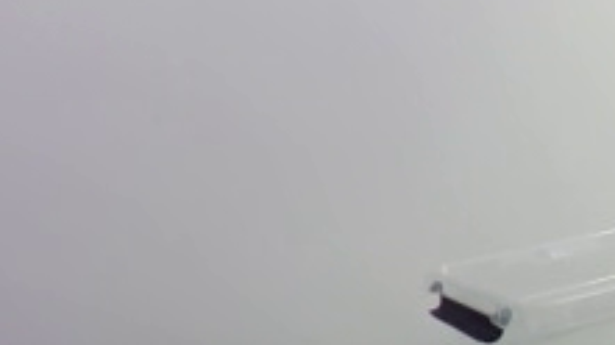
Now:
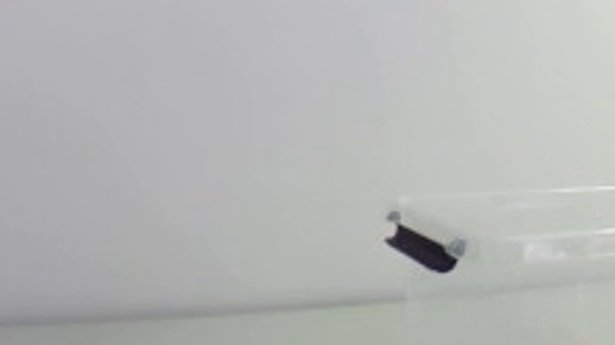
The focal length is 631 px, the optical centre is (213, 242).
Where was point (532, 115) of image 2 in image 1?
[561, 157]
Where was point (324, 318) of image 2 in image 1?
out of view
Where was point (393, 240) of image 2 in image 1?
[438, 312]
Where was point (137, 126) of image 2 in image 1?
[173, 214]
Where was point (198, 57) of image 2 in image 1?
[226, 139]
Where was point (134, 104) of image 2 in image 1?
[168, 193]
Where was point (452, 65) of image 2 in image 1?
[476, 118]
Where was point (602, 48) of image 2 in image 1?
out of view
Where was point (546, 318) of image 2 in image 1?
out of view
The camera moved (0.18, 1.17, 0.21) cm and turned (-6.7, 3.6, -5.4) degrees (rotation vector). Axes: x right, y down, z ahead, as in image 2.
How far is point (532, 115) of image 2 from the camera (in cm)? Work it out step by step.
Match in image 1: (561, 157)
Lens distortion: too large to triangulate
Depth ≈ 77.5 cm
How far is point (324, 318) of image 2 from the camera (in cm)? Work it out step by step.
Match in image 1: out of view, so can't triangulate
Depth ≈ 77.3 cm
